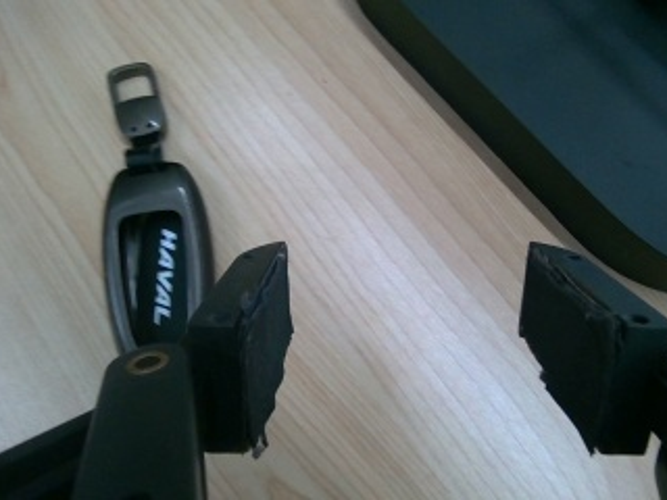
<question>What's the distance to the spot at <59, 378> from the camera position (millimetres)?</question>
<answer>183 millimetres</answer>
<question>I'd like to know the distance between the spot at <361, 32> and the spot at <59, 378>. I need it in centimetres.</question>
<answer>21.0 centimetres</answer>
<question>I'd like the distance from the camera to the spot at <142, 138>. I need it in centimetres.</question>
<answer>20.5 centimetres</answer>
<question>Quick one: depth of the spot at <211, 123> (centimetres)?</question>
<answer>21.7 centimetres</answer>
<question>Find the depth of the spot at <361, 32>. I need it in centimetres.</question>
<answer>23.5 centimetres</answer>
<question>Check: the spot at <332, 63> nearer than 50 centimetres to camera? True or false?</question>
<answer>true</answer>
